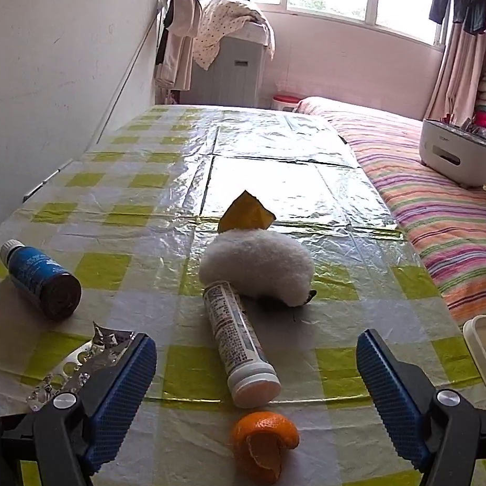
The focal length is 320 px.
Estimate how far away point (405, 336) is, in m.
0.257
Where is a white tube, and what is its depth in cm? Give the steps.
Position in the image: (238, 348)
Opposite edges: (219, 351), (257, 339)
Apparent size = sqrt((257 - 219)^2 + (351 - 339)^2) = 40 px
Real size ≈ 2.7 cm
Depth = focal length * real size / apparent size = 320 * 2.7 / 40 = 21.6 cm
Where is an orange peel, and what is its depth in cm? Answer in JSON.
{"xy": [266, 444], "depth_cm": 14.9}
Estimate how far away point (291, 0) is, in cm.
201.7
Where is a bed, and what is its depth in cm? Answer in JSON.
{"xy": [448, 244], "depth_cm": 40.8}
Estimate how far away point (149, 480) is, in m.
0.144
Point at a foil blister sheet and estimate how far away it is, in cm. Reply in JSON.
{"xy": [84, 361], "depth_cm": 19.4}
